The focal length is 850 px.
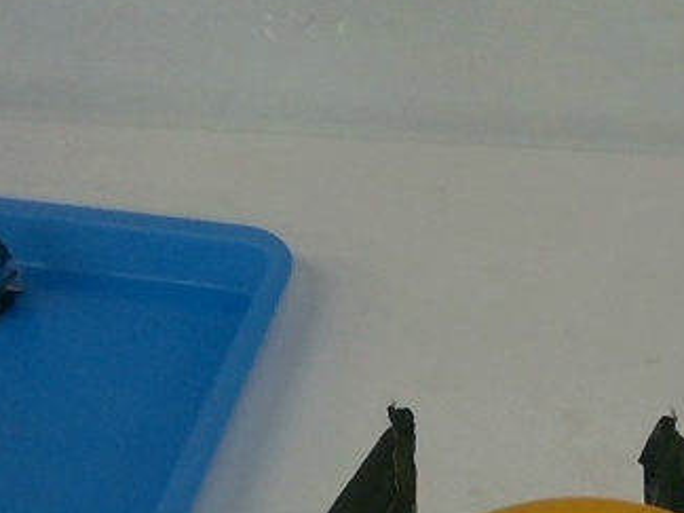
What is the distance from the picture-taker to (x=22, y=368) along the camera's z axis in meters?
0.45

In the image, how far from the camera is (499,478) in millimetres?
386

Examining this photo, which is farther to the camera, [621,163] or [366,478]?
[621,163]

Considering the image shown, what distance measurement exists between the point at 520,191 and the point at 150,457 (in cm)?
29.2

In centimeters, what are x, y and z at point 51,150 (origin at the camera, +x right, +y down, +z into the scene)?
(-20.0, -7.3, 62.5)

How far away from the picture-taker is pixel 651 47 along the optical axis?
0.58 metres

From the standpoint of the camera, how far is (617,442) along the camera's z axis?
1.304 feet

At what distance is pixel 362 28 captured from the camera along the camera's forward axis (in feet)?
1.99

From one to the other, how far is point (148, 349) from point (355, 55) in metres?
0.27

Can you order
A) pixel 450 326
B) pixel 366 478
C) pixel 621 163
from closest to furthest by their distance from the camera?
pixel 366 478 → pixel 450 326 → pixel 621 163

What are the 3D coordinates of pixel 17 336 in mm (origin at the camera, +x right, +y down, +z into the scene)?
(-166, 43, 467)

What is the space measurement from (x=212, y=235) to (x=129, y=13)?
235 millimetres

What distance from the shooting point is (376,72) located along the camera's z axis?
618 millimetres

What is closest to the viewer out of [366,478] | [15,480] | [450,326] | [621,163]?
[366,478]

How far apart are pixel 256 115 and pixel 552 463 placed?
365mm

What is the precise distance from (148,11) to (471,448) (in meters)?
0.40

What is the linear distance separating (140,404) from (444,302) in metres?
0.17

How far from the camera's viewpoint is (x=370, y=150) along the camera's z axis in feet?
1.99

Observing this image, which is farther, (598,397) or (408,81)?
(408,81)

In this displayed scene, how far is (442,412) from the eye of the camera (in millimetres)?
417

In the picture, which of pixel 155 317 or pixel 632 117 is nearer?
pixel 155 317

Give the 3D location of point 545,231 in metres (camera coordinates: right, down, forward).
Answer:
(0.128, -0.015, 0.525)

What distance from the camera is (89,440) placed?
16.22 inches
